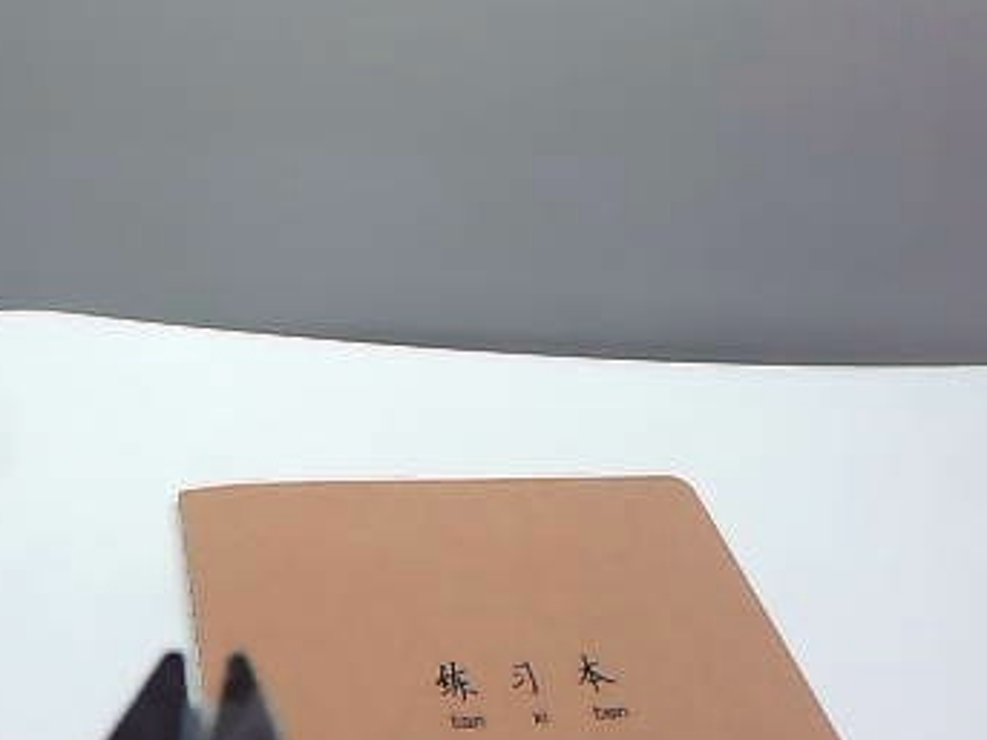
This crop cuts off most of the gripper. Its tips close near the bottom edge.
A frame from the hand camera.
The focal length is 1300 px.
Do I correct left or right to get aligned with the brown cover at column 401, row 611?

right

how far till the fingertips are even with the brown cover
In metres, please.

0.218 m

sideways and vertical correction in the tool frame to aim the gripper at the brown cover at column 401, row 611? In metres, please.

right by 0.030 m; down by 0.225 m

